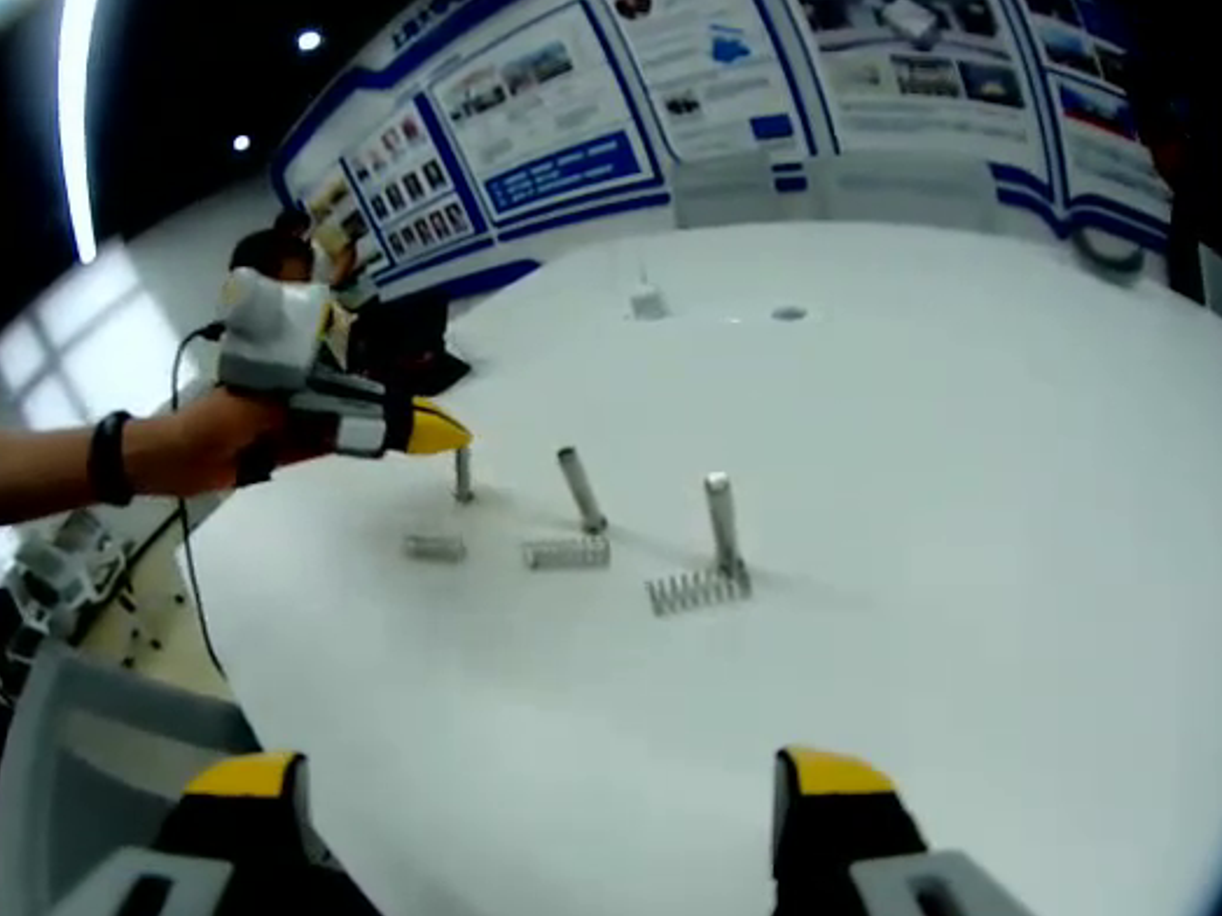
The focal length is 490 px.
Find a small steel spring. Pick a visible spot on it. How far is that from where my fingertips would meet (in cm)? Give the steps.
Where the fingertips would meet: pixel (557, 752), depth: about 12.5 cm
Small steel spring: pixel (589, 550), depth: about 28.4 cm
Ahead = object depth - fingertip depth = 28.4 - 12.5 = 15.9 cm
Right of the fingertips: about 2.3 cm
Down from the fingertips: about -4.9 cm
Straight-line distance = sqrt(ahead^2 + right^2 + down^2) = sqrt(15.9^2 + 2.3^2 + (-4.9)^2) = 16.8 cm
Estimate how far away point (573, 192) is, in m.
2.111
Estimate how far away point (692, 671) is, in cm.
20.7
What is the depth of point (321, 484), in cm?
53.6
